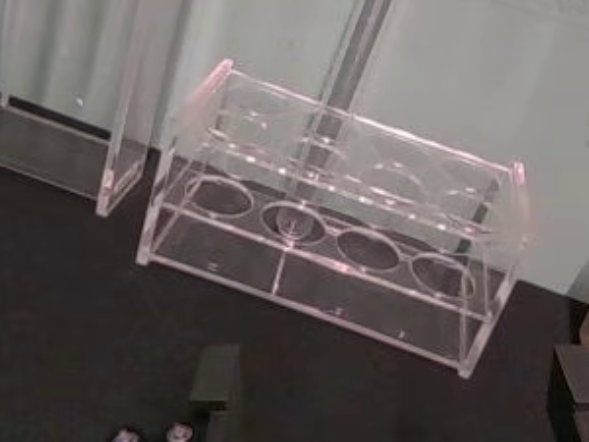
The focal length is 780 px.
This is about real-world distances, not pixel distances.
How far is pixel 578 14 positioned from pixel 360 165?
5.21 inches

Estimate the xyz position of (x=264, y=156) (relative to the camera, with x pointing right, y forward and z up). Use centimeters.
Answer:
(-1.5, 40.0, 3.4)

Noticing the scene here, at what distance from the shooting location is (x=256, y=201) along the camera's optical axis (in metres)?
0.393

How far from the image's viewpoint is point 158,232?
359 mm

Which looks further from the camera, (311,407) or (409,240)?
(409,240)

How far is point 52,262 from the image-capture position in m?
0.335

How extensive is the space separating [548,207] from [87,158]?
0.779 ft

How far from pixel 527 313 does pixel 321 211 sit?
118mm

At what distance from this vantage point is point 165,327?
1.059ft

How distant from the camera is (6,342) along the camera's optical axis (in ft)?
0.971

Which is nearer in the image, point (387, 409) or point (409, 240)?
point (387, 409)

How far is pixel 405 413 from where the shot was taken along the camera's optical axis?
32.1cm

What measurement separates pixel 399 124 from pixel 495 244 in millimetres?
79

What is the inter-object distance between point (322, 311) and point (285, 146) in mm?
96

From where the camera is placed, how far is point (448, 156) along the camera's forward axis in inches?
15.49

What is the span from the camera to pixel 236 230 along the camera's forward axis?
0.372 meters

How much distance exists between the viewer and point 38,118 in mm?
413

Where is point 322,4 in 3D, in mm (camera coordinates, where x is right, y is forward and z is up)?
(14, 370, 106)

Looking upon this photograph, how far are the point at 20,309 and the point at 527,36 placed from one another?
250 mm

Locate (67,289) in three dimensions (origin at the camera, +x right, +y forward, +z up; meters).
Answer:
(-0.091, 0.326, -0.027)
